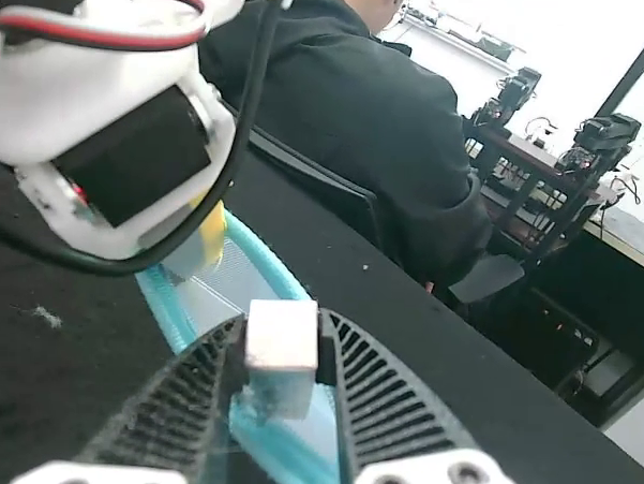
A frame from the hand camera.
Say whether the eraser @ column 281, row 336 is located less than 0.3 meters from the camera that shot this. Yes.
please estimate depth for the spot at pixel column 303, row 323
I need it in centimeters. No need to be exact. Its depth is about 12 centimeters.
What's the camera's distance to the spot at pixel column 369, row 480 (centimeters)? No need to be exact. Depth: 8 centimeters.
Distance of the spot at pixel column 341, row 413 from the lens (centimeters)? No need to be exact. Roughly 9 centimeters from the viewpoint.
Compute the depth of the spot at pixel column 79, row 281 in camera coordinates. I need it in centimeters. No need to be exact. I'd estimate 29 centimeters.
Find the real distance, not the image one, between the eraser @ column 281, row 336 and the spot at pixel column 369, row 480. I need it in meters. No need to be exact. About 0.05 meters apart.
